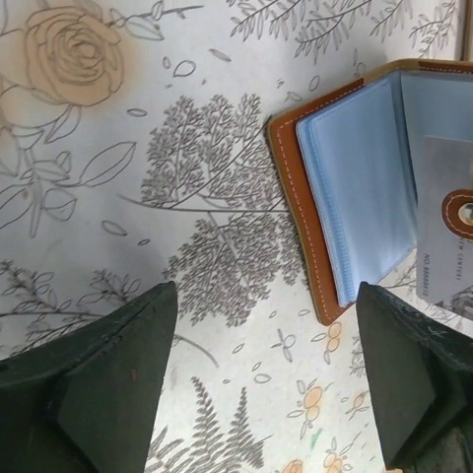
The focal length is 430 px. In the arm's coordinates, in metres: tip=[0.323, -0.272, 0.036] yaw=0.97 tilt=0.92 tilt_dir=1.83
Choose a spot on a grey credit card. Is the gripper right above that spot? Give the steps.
Grey credit card: at (468, 283)
Where the gripper would land: (228, 277)
Error right in the picture ~ 0.095 m
Error up in the picture ~ -0.009 m
Picture right, in the arm's axes = (cos(yaw), sin(yaw)) = (cos(0.97), sin(0.97)) = (0.565, 0.825)
Picture up, in the arm's axes = (-sin(yaw), cos(yaw)) = (-0.825, 0.565)
Move = error right * picture right + error up * picture up = 0.095 * (0.565, 0.825) + (-0.009) * (-0.825, 0.565) = (0.061, 0.073) m
Goal = tip + move = (0.323, -0.272) + (0.061, 0.073) = (0.384, -0.199) m
Distance to move = sqrt(0.061**2 + 0.073**2) = 0.095 m
Lined up (within 0.02 m)? 0.095 >= 0.02, so no
